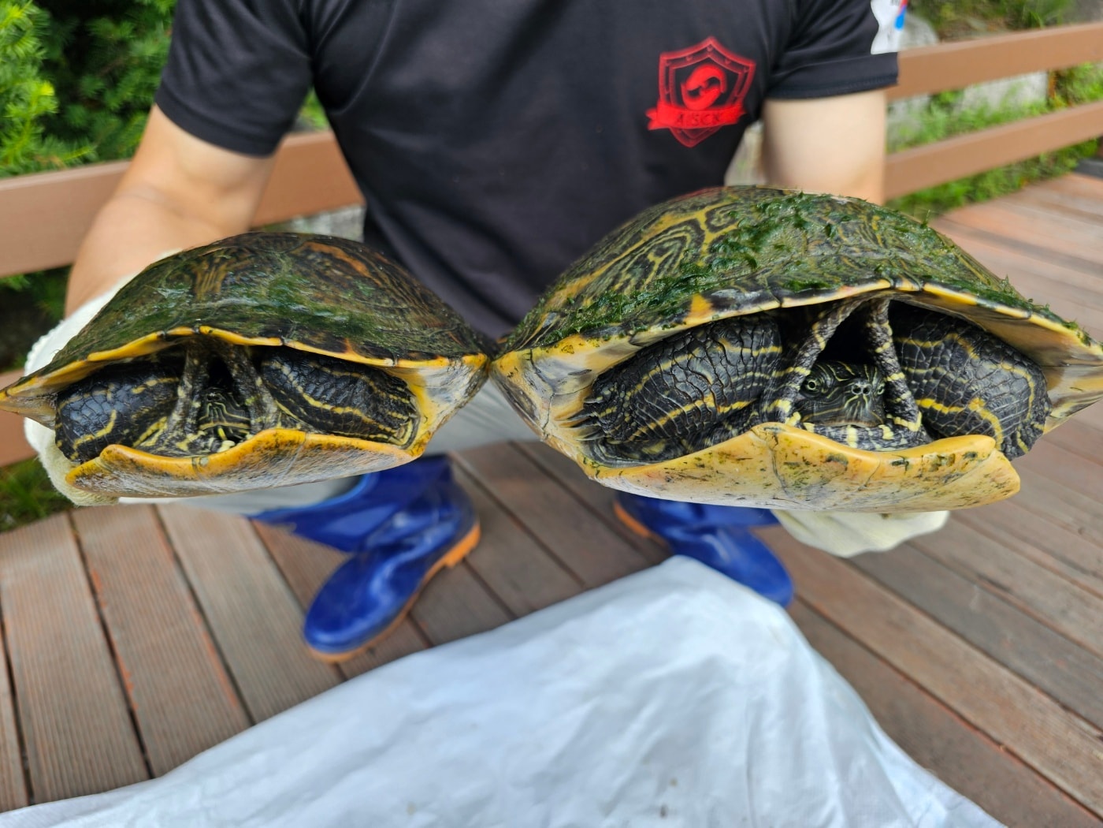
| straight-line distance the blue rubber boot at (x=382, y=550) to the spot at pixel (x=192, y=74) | 433 mm. |
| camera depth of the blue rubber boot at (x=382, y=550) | 779 mm. |
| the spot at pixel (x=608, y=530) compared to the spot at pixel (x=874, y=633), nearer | The spot at pixel (x=874, y=633). |
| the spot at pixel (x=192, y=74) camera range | 640 mm. |
